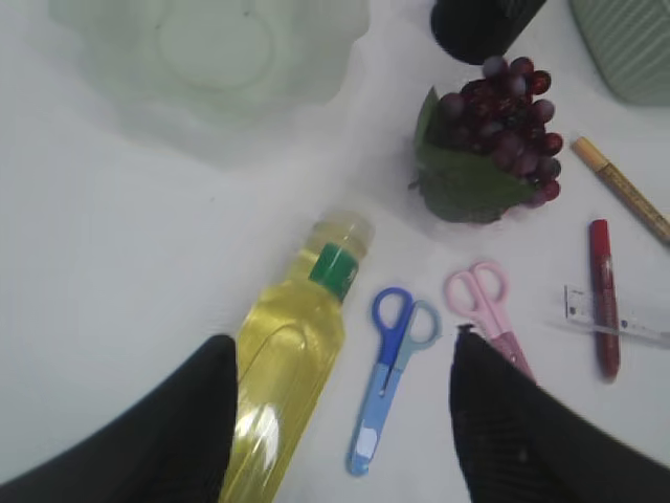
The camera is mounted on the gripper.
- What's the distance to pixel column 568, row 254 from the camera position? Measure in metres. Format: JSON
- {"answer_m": 0.419}
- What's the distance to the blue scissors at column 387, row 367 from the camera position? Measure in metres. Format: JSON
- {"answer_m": 0.348}
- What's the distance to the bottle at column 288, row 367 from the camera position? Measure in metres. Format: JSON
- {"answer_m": 0.283}
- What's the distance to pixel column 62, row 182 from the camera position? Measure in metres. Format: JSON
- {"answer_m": 0.346}
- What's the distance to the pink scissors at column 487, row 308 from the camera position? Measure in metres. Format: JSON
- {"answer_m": 0.380}
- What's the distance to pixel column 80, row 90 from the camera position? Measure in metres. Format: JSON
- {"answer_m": 0.372}
